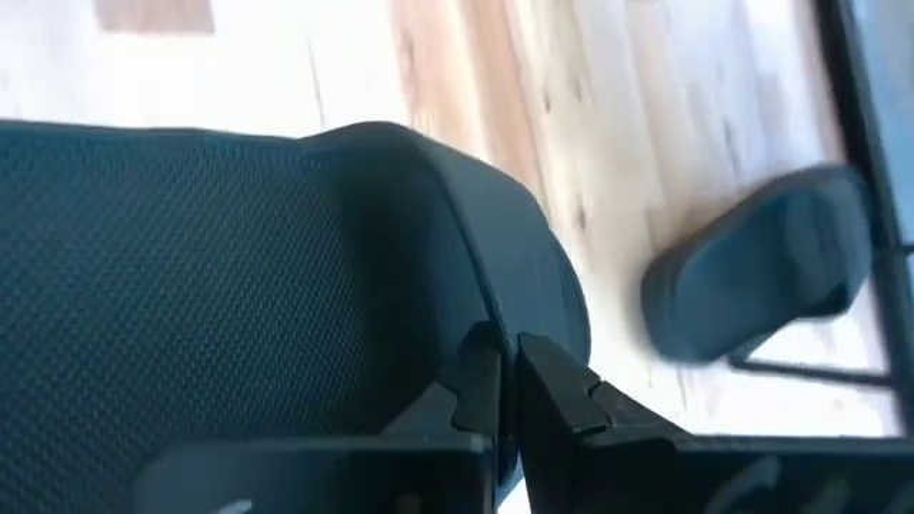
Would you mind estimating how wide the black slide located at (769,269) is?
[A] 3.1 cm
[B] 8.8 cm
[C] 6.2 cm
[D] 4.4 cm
B
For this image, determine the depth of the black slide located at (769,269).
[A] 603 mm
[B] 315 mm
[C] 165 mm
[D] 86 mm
B
